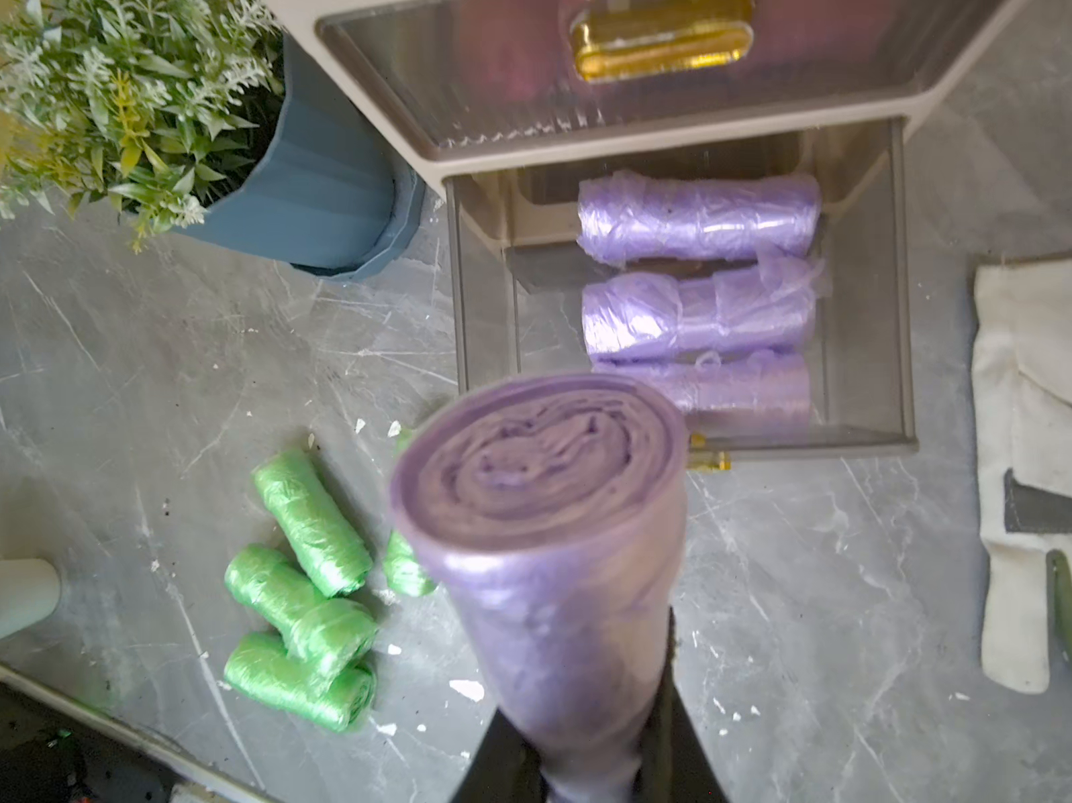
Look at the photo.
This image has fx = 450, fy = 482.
Q1. To keep a tool well away from the green roll at pixel <328, 547>, on which side of the gold handle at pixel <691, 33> should it wait, left or right in the image?
1) right 2) left
A1. 1

Q2. If a gradient fades the image to black at its bottom edge, which of the gold handle or the lilac roll at pixel <699, 220> would be dimmed more?
1) the lilac roll 2) the gold handle
A2. 1

Q3. Which direction should the gold handle be pushed, toward the camera or away from the camera, so it ends up the same distance from the lens as the green roll at pixel <328, 547>?
1) away from the camera 2) toward the camera
A3. 1

Q4. Which would a lidar pulse from the camera bounce back from later: the lilac roll at pixel <699, 220> or the green roll at pixel <328, 547>?
1) the green roll 2) the lilac roll
A4. 1

Q5. If the photo were rotated 180 degrees, would the lilac roll at pixel <699, 220> be to the right or left of the green roll at pixel <328, 547>?
1) right 2) left
A5. 2

Q6. Switching sharp focus from the gold handle to the lilac roll at pixel <699, 220>, should the focus distance move nearer or farther?
1) nearer 2) farther
A6. 2

